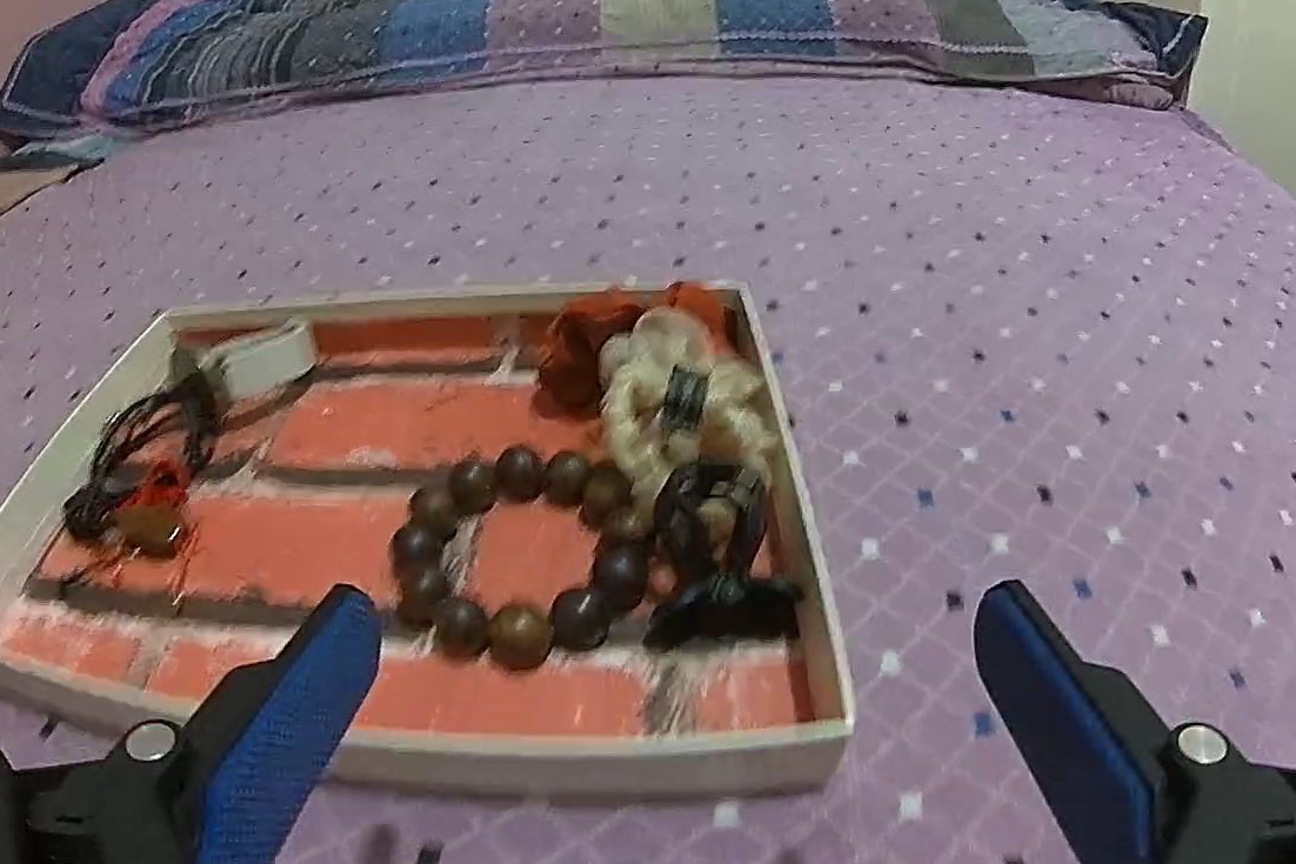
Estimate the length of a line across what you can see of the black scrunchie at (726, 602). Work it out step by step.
Physical span ≈ 5.7 cm
Opposite edges: (723, 462), (723, 640)
Apparent span = 640 - 462 = 178 px
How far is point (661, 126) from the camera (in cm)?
72.3
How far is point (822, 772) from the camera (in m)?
0.175
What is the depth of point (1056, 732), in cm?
7.8
